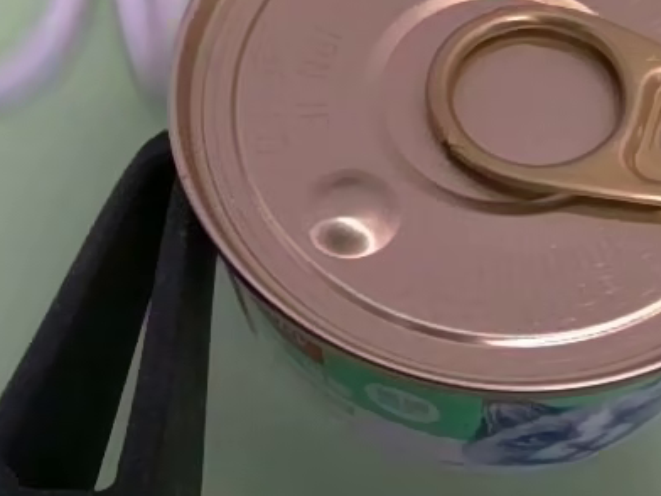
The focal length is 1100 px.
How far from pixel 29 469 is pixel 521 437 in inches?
1.74

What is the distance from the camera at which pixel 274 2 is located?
111mm

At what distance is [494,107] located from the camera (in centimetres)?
10.5

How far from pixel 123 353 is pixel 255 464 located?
0.232 feet

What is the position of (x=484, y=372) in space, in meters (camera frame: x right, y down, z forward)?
(0.013, 0.011, 0.093)

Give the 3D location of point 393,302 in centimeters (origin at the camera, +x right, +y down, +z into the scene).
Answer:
(0.6, 0.5, 9.7)

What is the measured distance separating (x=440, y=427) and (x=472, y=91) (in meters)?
0.032

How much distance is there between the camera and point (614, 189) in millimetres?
98

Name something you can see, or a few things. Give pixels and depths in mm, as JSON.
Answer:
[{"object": "can", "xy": [511, 110], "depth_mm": 105}]

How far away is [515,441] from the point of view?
104 millimetres

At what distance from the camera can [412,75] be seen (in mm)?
107

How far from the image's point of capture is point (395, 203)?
101 mm

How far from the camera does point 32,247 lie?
0.614 feet

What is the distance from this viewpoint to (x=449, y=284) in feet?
0.319
